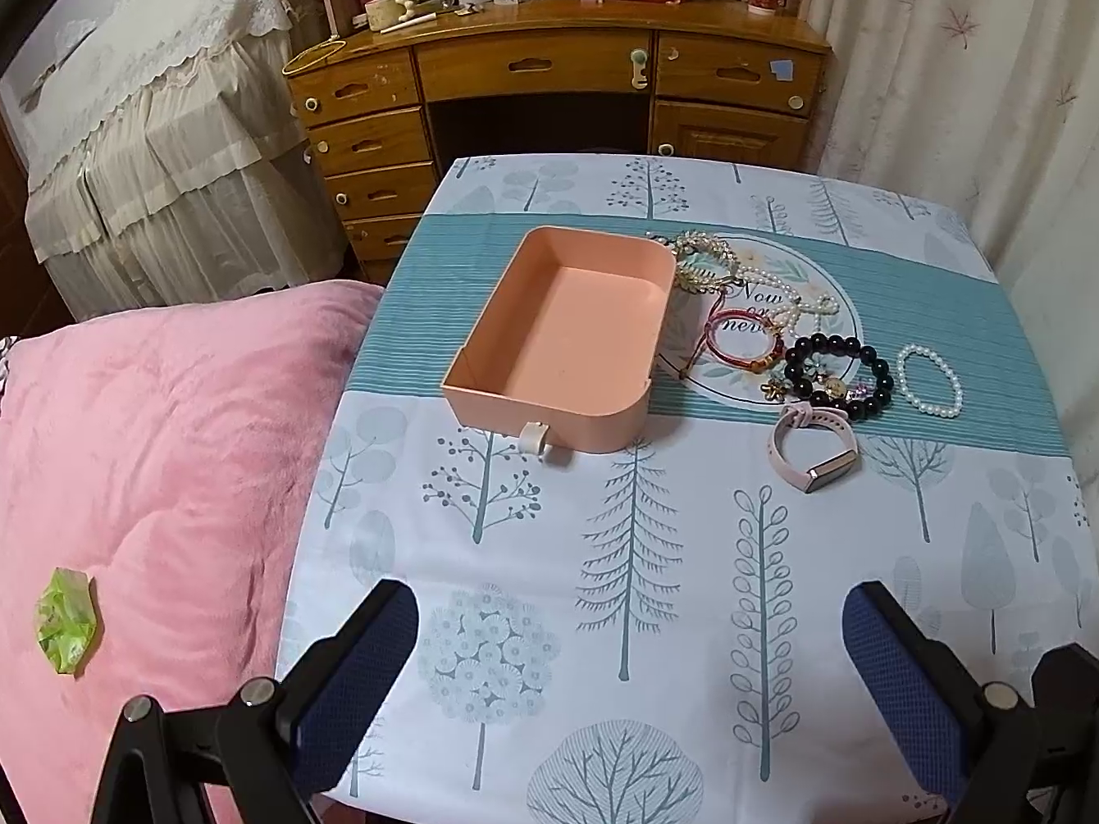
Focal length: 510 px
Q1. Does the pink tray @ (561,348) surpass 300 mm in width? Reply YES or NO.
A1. NO

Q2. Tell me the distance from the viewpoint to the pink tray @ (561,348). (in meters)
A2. approximately 0.386 m

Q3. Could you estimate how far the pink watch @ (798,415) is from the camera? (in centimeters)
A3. approximately 34.6 cm

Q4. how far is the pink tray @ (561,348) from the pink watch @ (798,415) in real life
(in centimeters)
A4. approximately 18.6 cm

